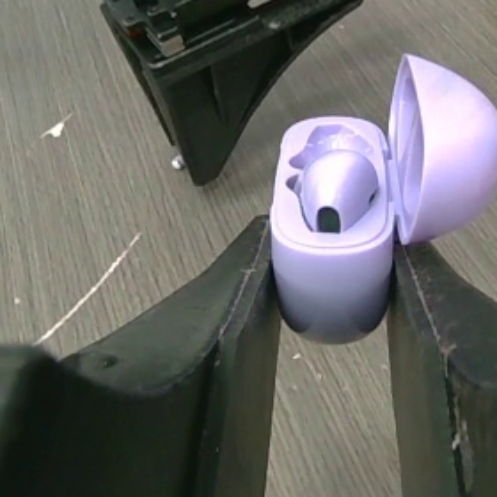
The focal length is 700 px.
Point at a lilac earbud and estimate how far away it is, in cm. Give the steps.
Pixel: (336, 187)
Endpoints: (302, 208), (375, 172)
Span in the image = sqrt((375 - 302)**2 + (208 - 172)**2) = 81 px
Actual span ~ 1.4 cm
Depth = focal length * actual span / span in the image = 700 * 1.4 / 81 = 12.1 cm
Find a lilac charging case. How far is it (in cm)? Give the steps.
Pixel: (371, 190)
Endpoints: (277, 287), (467, 81)
Span in the image = sqrt((467 - 277)**2 + (287 - 81)**2) = 280 px
Actual span ~ 4.6 cm
Depth = focal length * actual span / span in the image = 700 * 4.6 / 280 = 11.5 cm
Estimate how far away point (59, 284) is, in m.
0.31
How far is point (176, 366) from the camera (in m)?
0.07
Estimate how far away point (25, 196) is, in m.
0.35
